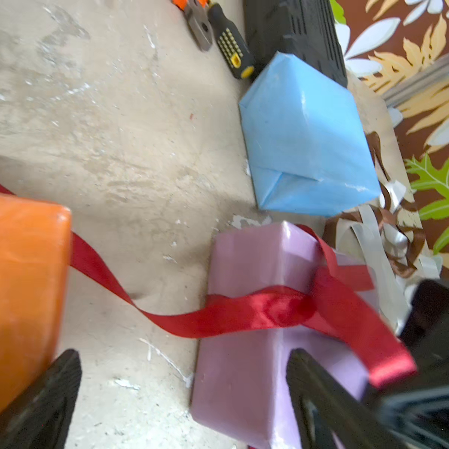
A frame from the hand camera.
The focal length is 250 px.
Prompt: Which is closer to the gripper's jaws: the lilac gift box at (273, 254), or the smooth light blue box at (305, 141)? Answer in a sentence.
Response: The lilac gift box is closer.

Prompt: Is the gripper more to the left than the red ribbon at (330, 311) is? True or false?
Response: True.

Prompt: Find the distance between the red ribbon at (330, 311) and the camera. Roughly is fine. Answer in a sentence.
Response: Its depth is about 14 centimetres.

